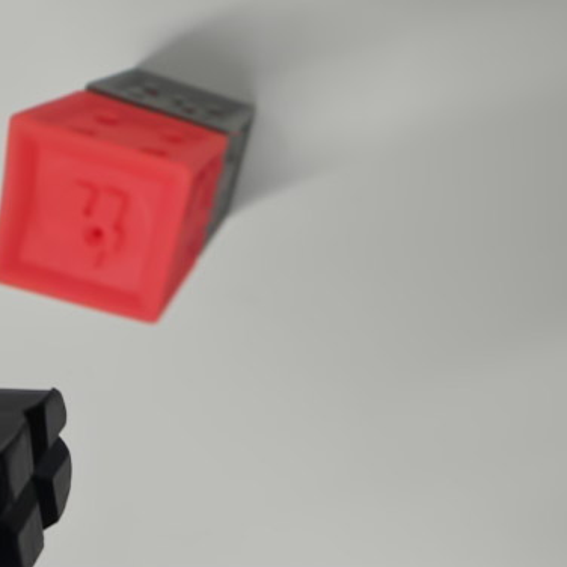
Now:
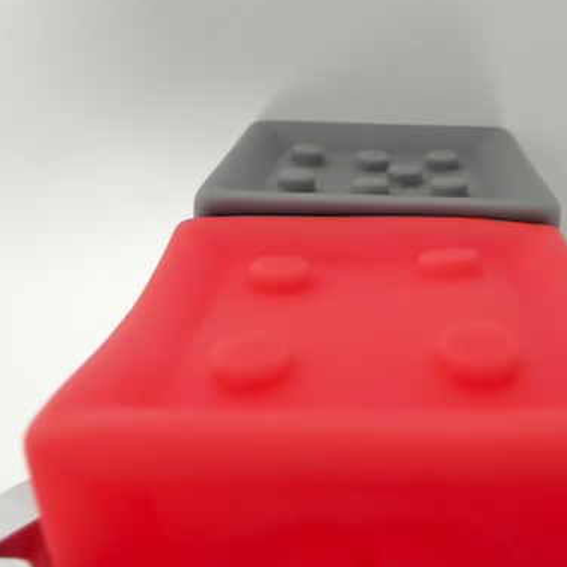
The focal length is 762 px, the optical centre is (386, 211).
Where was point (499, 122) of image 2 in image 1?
[255, 102]
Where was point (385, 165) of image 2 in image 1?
[181, 101]
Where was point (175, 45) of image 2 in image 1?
[105, 21]
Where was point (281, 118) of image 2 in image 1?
[148, 70]
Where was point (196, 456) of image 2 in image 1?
[57, 139]
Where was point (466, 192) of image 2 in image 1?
[207, 119]
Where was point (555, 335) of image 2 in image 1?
[182, 149]
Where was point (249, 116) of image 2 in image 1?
[132, 65]
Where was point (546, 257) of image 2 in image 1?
[204, 136]
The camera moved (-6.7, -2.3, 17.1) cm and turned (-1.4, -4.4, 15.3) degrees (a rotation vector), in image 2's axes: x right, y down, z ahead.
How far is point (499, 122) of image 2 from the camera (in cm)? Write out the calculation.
Match in image 1: (255, 102)
Lens distortion: small
Without the rotation = (255, 102) rotated by (1.4, 4.4, -15.3) degrees = (287, 115)
Disparity in x = 287 - 499 = -212 px
Pixels from centre = 287 - 386 = -99 px
Depth = (focal length · move right - pixels from centre · move ahead) / disparity = (762 · (-6.7) - (-99) · 17.1) / (-212) = (-5105.4 - (-1692.9)) / (-212) = -3412.5 / (-212) = 16.1 cm
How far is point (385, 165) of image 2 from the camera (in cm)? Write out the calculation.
Match in image 1: (181, 101)
Lens distortion: small
Without the rotation = (181, 101) rotated by (1.4, 4.4, -15.3) degrees = (218, 134)
Disparity in x = 218 - 385 = -167 px
Pixels from centre = 218 - 386 = -168 px
Depth = (focal length · move right - pixels from centre · move ahead) / disparity = (762 · (-6.7) - (-168) · 17.1) / (-167) = (-5105.4 - (-2872.8)) / (-167) = -2232.6 / (-167) = 13.4 cm
